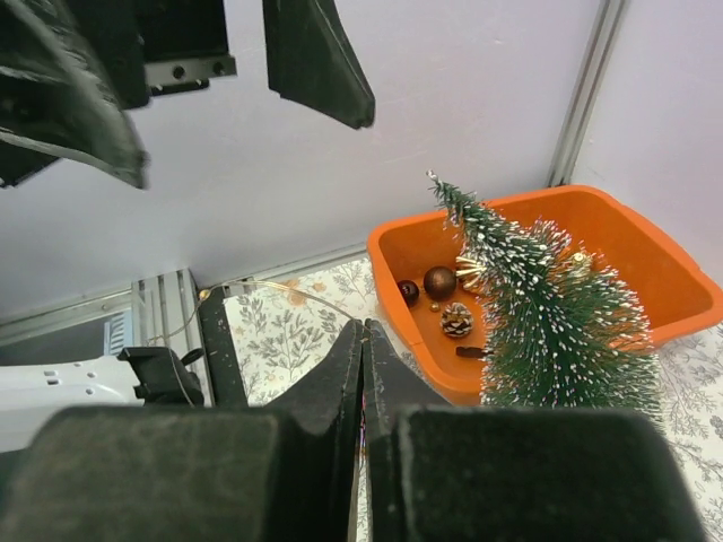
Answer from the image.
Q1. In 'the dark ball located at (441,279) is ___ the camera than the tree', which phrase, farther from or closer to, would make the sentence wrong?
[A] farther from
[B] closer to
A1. B

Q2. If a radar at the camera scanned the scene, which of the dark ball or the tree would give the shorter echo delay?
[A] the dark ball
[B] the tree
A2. B

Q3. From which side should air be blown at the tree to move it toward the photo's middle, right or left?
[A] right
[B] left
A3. A

